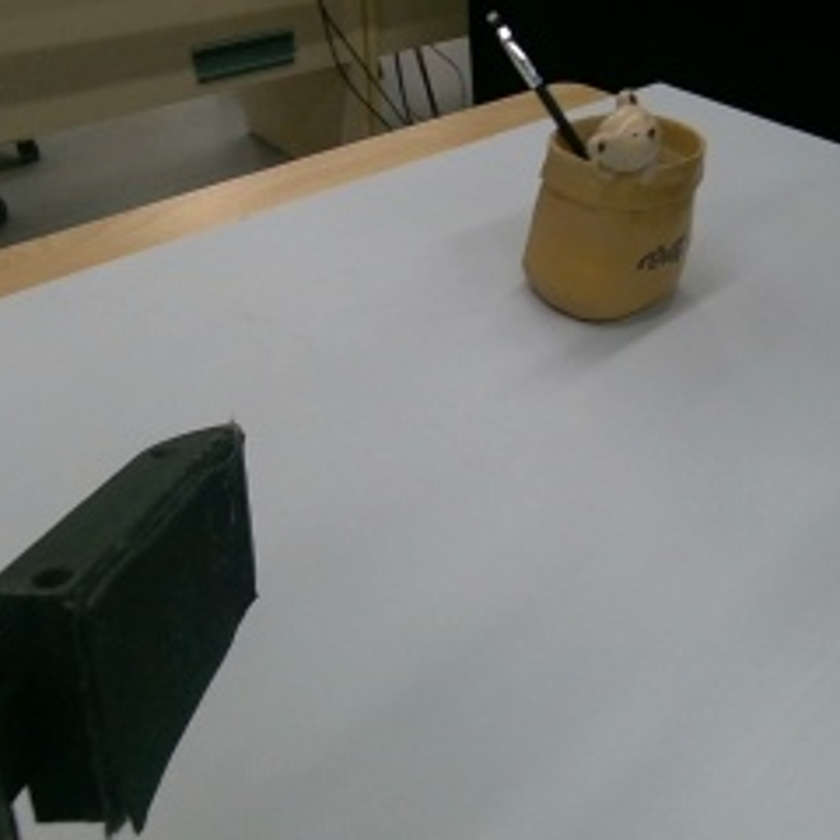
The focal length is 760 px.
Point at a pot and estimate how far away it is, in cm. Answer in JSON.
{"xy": [610, 239], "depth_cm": 34.7}
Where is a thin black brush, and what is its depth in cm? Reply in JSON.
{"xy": [530, 71], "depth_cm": 35.0}
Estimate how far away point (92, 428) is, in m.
0.31
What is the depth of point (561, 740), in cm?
21.7
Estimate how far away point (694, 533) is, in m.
0.28
